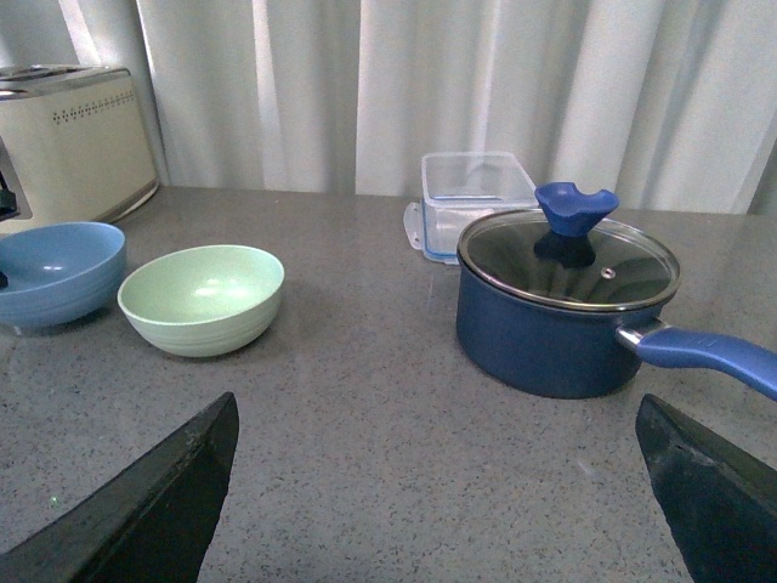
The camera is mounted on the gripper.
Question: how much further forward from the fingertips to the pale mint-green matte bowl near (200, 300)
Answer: Around 32.3 cm

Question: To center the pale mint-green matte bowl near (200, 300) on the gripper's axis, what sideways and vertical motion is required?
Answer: Left by 19.0 cm / down by 16.5 cm

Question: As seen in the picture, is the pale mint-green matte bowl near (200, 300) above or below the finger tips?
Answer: Above

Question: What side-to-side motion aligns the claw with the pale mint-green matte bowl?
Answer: Left by 19.0 cm

